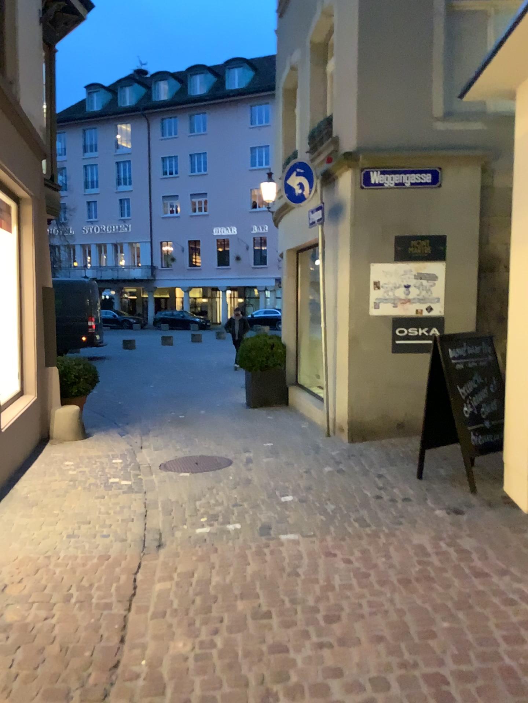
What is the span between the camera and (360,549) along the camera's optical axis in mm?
3469

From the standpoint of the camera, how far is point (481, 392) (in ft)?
15.8

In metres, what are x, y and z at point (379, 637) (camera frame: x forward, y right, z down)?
(2.48, 0.50, 1.26)

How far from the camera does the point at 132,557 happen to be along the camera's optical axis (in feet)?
11.4

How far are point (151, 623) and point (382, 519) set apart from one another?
1.85 m

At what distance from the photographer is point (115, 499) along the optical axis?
4543 millimetres

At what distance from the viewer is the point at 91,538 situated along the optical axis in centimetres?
377

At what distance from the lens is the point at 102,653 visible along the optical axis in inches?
96.0

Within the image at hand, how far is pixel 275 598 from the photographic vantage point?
2877mm

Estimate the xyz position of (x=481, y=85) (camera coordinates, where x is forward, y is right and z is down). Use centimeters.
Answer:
(414, 156, -185)

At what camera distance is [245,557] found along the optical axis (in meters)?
3.42

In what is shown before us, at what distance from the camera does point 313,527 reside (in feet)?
12.7

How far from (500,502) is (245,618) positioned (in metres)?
2.40

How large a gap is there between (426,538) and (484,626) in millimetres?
1063

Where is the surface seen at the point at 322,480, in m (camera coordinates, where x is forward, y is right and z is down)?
(4.81, 0.49, 1.14)
